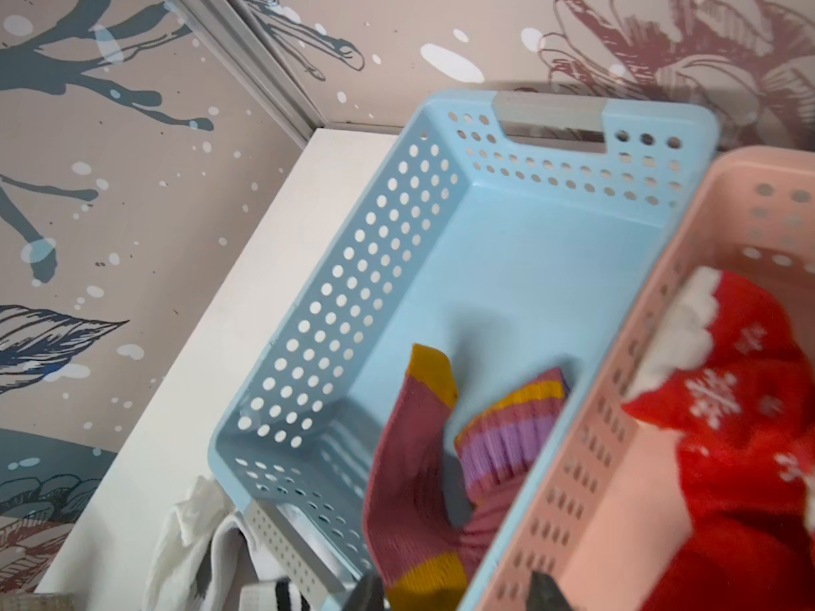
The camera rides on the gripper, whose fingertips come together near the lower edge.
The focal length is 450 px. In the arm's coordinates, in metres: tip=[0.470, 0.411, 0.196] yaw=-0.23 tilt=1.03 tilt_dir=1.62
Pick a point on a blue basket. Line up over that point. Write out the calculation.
Blue basket: at (362, 256)
Spot straight below the gripper: (593, 601)
Offset right in the image ≈ -0.130 m
Offset up in the image ≈ 0.214 m
Image right, in the arm's axes = (cos(yaw), sin(yaw)) = (cos(-0.23), sin(-0.23)) = (0.974, -0.228)
Image up, in the arm's axes = (-sin(yaw), cos(yaw)) = (0.228, 0.974)
Move = offset right × image right + offset up × image up = -0.130 × (0.974, -0.228) + 0.214 × (0.228, 0.974) = (-0.078, 0.238) m
New position = tip + move = (0.470, 0.411) + (-0.078, 0.238) = (0.392, 0.649) m
Distance to move = √((-0.078)² + 0.238²) = 0.250 m
Lined up before the move (within 0.02 m)? 0.250 ≥ 0.02, so no
